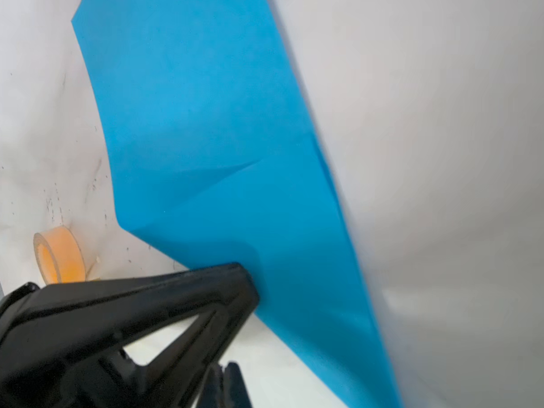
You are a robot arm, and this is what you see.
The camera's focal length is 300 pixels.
For the orange tape roll @ x=59, y=255 versus the spot at x=212, y=76, closer to the camera is the spot at x=212, y=76.
Along the camera's viewing axis, the spot at x=4, y=251 is 370 millimeters out.
From the lens, the paper @ x=210, y=140 is about 107 millimeters away.
The camera's distance to the spot at x=21, y=65 is greater than its distance to the spot at x=215, y=311 by 88 millimeters.
Looking at the spot at x=390, y=88 and the spot at x=318, y=363, the one further back is the spot at x=318, y=363.
Looking through the camera, the spot at x=265, y=389 is about 129 millimeters away.
The distance of the orange tape roll @ x=59, y=255 from the paper @ x=210, y=140 is about 169 millimeters.
